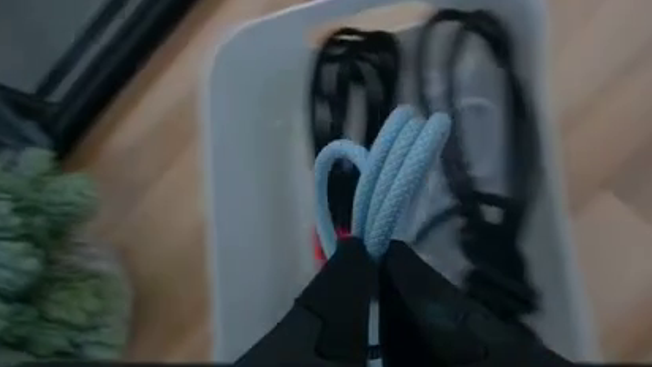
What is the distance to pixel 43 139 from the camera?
0.318 m

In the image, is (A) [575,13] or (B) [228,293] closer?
(B) [228,293]

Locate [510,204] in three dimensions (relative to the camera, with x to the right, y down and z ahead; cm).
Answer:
(7.3, 0.8, 20.1)

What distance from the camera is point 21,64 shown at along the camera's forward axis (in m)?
1.409

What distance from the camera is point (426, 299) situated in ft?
0.254

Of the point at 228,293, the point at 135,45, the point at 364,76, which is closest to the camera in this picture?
the point at 228,293

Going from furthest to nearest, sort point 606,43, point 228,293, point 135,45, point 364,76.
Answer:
point 135,45 > point 606,43 > point 364,76 > point 228,293

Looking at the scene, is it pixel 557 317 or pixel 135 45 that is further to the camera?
pixel 135 45

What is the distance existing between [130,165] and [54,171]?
0.081 meters

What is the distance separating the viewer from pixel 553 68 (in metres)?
0.249

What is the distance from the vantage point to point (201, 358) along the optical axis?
0.936 feet

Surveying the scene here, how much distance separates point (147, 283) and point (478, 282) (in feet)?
0.644

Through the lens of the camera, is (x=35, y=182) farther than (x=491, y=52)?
Yes

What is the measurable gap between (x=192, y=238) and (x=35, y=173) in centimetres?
9.3

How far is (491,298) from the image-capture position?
8.01 inches

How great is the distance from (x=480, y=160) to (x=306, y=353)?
16.6 cm

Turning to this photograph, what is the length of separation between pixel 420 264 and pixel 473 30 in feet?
0.470

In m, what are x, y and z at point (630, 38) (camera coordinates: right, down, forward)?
(0.145, -0.069, 0.240)

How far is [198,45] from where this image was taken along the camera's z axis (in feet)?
1.065

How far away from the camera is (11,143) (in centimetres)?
31.3

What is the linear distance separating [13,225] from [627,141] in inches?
10.66

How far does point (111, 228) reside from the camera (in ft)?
1.053

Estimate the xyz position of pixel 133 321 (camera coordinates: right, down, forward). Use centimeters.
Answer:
(-11.4, 8.2, 30.4)
